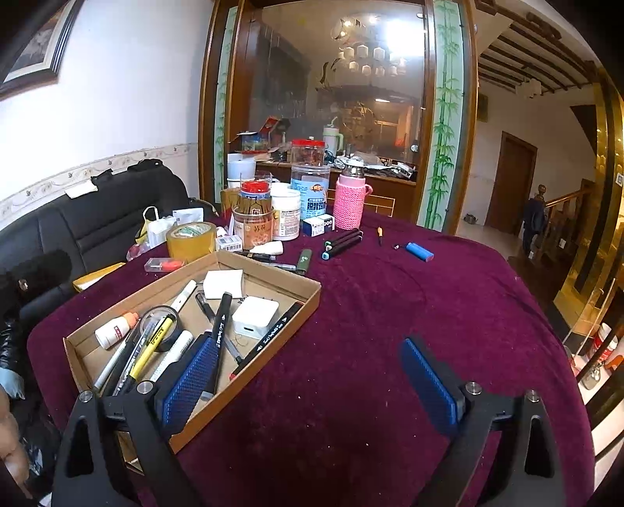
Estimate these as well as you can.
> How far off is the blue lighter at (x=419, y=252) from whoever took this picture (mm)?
520 mm
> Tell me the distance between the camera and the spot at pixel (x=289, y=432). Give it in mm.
178 mm
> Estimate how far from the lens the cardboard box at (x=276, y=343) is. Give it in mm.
241 mm
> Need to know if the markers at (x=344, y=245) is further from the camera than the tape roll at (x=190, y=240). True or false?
True
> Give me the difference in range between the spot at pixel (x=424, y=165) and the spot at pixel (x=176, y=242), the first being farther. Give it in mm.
697 mm
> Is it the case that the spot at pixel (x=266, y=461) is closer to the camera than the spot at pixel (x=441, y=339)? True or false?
True
